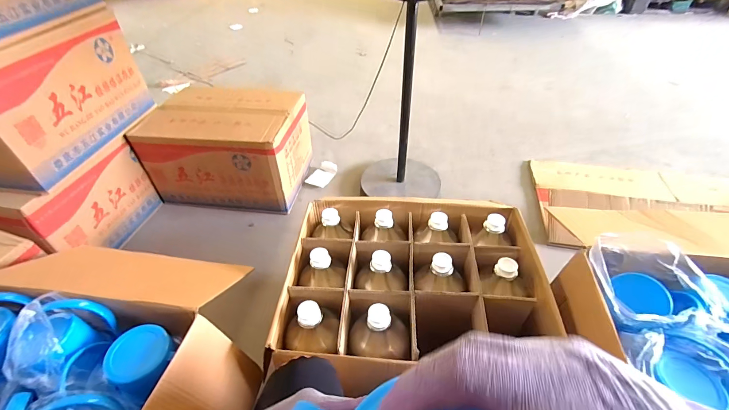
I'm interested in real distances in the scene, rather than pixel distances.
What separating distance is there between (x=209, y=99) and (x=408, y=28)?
3.060 feet

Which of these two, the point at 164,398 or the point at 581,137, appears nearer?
the point at 164,398

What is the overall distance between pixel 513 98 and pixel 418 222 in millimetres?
1770

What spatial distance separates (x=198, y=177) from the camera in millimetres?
1364

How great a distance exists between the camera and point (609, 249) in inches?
28.06

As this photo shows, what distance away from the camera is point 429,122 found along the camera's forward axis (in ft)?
6.49

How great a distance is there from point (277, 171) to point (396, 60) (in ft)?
2.84

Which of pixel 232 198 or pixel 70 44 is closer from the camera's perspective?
pixel 70 44

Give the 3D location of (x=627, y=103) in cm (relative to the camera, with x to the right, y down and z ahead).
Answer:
(156.0, -60.0, 197.2)

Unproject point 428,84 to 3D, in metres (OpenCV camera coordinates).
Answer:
(0.452, -0.858, 2.365)

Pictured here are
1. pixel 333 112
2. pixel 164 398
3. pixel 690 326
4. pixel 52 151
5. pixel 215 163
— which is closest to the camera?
pixel 164 398

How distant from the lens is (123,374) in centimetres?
58.2

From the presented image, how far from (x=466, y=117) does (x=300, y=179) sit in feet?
3.94

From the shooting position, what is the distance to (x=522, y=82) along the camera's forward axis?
241.7 cm

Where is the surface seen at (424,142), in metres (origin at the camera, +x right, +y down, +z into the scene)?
(0.321, -0.331, 1.768)

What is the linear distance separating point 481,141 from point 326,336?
147.6 centimetres

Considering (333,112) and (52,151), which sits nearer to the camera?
(52,151)

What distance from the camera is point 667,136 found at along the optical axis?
1.78m

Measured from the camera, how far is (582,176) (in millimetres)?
1573

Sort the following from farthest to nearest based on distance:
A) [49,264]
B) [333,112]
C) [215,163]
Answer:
[333,112] > [215,163] > [49,264]

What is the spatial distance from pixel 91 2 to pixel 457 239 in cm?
143.9

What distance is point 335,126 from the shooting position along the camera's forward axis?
2.06 meters

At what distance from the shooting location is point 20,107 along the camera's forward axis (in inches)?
35.67
